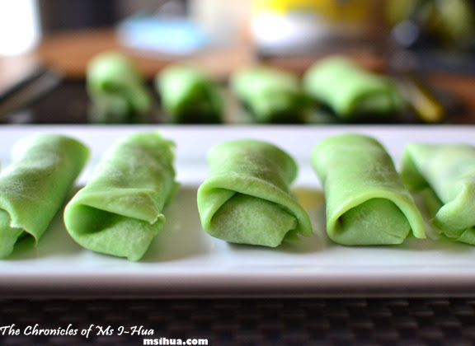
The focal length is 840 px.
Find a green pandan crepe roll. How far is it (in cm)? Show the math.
Pixel: (125, 197)
Edges: (92, 250), (162, 137)
Span in the image = sqrt((162 - 92)**2 + (250 - 137)**2) = 133 px
Actual span ~ 6.2 cm
Distance from the camera = focal length * actual span / span in the image = 840 * 6.2 / 133 = 39.2 cm
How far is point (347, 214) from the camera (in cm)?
40.5
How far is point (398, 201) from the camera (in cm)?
39.6
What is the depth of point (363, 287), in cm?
37.4
